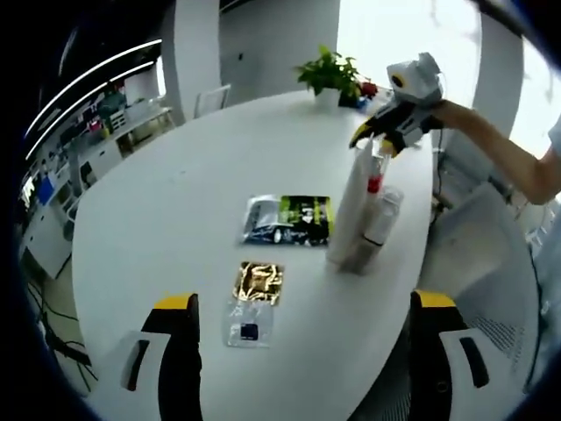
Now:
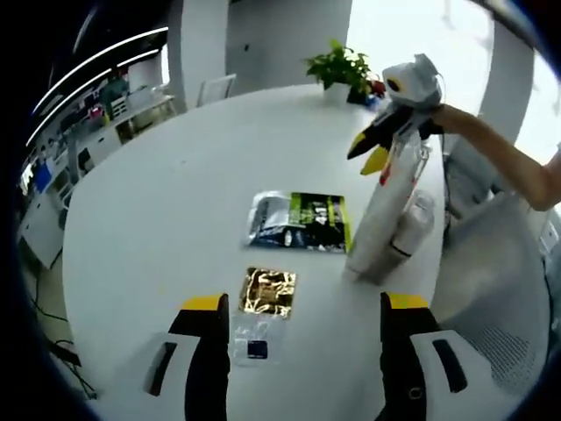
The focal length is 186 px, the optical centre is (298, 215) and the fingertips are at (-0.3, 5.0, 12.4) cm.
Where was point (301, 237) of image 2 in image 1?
[289, 234]
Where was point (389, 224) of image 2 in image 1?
[360, 218]
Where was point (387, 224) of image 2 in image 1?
[358, 217]
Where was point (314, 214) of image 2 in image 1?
[301, 214]
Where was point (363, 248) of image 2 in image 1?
[337, 240]
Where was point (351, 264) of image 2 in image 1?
[329, 255]
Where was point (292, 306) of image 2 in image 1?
[280, 294]
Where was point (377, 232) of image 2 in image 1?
[349, 225]
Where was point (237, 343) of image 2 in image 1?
[232, 327]
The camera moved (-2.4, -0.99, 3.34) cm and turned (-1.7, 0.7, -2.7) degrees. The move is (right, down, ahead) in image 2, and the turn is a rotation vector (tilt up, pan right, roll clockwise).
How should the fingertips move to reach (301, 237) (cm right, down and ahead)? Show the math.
In image 1: (289, 234)
Lens distortion: small
Corrected for the turn = (289, 234) rotated by (1.7, -0.7, 2.7) degrees = (286, 228)
Shift in x = 286 - 301 = -15 px
Pixels from centre = 286 - 298 = -12 px
Depth = (focal length · move right - pixels from centre · move ahead) / shift = (186 · (-2.4) - (-12) · 3.34) / (-15) = (-446.4 - (-40.08)) / (-15) = -406.32 / (-15) = 27.1 cm
Right of the camera = (x - centre x) · depth / focal length = (301 - 298) · 27.1 / 186 = 0.4 cm
Down from the camera = (y - centre y) · depth / focal length = (237 - 215) · 27.1 / 186 = 3.2 cm
From the fingertips = (right, down, depth) - fingertips = (0.4, 3.2, 27.1) - (-0.3, 5.0, 12.4) = (0.7, -1.8, 14.7) cm
Between the fingers? no
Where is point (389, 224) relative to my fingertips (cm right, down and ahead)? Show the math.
In image 1: (360, 218)
Lens distortion: too large to triangulate
Depth by eye ≈ 14.3 cm
Right of the camera ≈ 7.6 cm
Down from the camera ≈ 0.8 cm
From the fingertips = (right, down, depth) - fingertips = (7.6, 0.8, 14.3) - (-0.3, 5.0, 12.4) = (7.9, -4.2, 1.9) cm
Between the fingers? no
